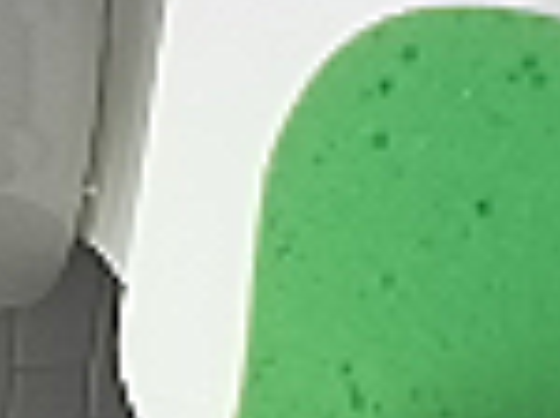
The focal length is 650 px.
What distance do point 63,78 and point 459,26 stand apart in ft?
1.123

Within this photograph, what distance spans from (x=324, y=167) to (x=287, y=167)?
0.038ft

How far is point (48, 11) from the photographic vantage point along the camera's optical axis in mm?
401

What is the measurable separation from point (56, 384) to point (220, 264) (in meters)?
0.436

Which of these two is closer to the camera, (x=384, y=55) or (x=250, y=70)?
(x=384, y=55)

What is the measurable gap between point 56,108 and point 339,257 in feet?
1.060

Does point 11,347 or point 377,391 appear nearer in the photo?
point 377,391

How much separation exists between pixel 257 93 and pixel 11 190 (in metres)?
0.197

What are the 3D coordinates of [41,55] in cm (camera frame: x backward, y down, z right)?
(-40.4, -8.9, -13.8)

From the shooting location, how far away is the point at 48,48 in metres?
0.405

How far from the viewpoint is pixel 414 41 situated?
12.2 centimetres

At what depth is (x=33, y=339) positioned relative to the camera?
65.1cm

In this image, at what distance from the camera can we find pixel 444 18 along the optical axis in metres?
0.117

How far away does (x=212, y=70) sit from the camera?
1.050 ft

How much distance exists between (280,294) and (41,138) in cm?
30.9

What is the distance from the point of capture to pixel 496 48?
0.357ft

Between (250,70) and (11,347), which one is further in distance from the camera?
(11,347)

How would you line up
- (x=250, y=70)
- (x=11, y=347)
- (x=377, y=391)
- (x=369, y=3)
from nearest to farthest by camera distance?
(x=377, y=391), (x=369, y=3), (x=250, y=70), (x=11, y=347)

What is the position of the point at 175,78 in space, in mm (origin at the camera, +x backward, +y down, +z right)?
(-332, -63, -50)

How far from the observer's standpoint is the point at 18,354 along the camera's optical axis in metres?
0.647

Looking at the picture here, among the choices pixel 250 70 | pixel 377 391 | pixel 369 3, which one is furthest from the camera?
pixel 250 70

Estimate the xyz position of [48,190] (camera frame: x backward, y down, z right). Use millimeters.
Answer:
(-432, -11, -145)

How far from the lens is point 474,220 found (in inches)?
4.40
